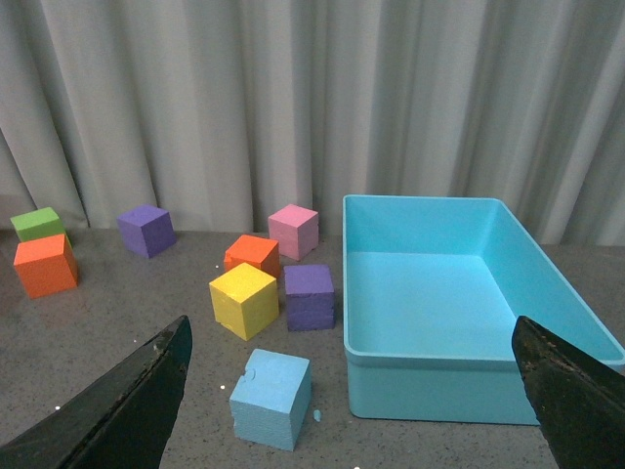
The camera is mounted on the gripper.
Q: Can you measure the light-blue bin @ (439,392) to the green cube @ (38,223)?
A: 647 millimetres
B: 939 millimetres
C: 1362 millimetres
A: A
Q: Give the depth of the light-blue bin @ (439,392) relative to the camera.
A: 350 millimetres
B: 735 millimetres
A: A
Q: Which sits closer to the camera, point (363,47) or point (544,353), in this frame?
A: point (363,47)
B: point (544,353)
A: B
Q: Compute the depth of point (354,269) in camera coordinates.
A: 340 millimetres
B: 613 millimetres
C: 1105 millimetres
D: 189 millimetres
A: B
